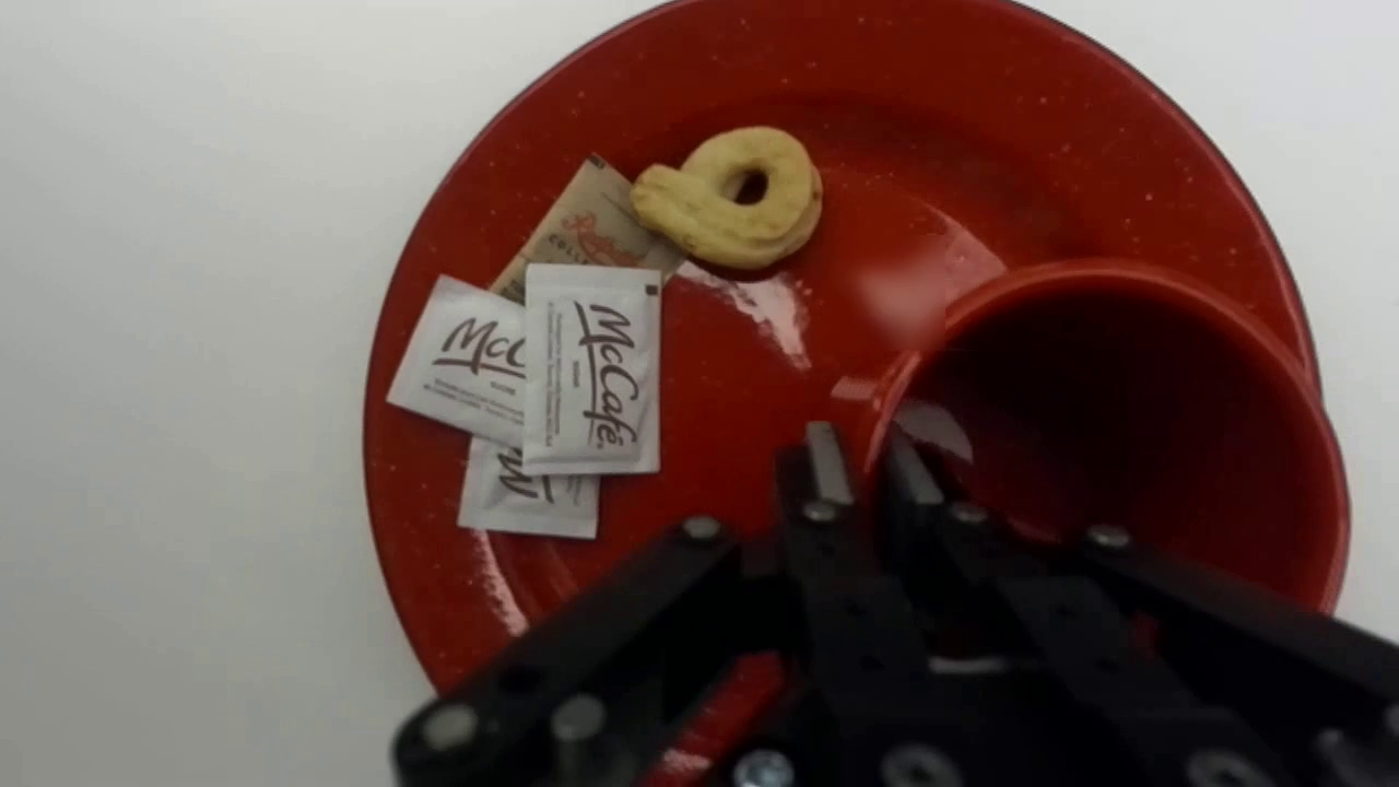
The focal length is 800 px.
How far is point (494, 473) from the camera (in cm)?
24.5
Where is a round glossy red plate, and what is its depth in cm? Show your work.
Location: (1008, 156)
Endpoints: (365, 413), (1190, 122)
Size in pixels = sqrt((1190 - 365)**2 + (413 - 122)**2) = 875 px
Actual size ~ 24.4 cm
Depth = focal length * actual size / size in pixels = 800 * 24.4 / 875 = 22.3 cm
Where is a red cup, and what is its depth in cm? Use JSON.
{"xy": [1109, 406], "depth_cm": 19.9}
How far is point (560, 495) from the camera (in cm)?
24.6
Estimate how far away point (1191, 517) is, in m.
0.18
